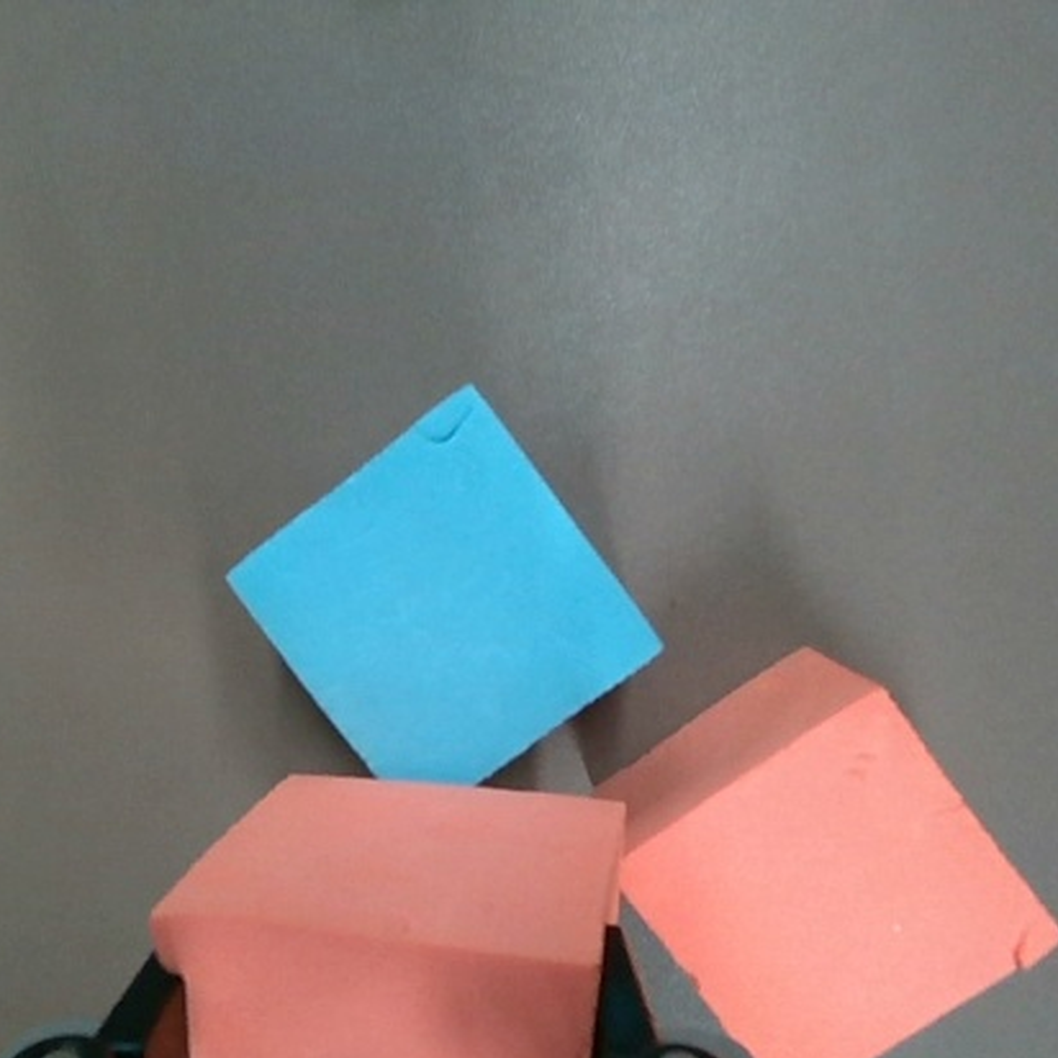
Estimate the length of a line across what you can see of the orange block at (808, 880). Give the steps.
Actual size: about 5.9 cm
Edges: (688, 969), (947, 779)
Size in pixels = sqrt((947 - 688)^2 + (969 - 779)^2) = 321 px
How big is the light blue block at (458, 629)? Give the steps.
Actual size: about 6.0 cm
Edges: (347, 479), (538, 737)
Size in pixels = sqrt((538 - 347)^2 + (737 - 479)^2) = 321 px
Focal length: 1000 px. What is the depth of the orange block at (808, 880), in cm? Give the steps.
Depth = focal length * actual size / size in pixels = 1000 * 5.9 / 321 = 18.4 cm
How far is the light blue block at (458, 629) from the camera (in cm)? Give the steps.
Depth = focal length * actual size / size in pixels = 1000 * 6.0 / 321 = 18.7 cm
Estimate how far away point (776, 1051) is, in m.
0.188
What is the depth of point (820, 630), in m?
0.239
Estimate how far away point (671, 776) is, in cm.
21.5
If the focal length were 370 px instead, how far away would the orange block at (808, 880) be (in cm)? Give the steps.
Depth = focal length * actual size / size in pixels = 370 * 5.9 / 321 = 6.8 cm
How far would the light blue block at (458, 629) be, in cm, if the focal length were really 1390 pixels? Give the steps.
Depth = focal length * actual size / size in pixels = 1390 * 6.0 / 321 = 26.0 cm
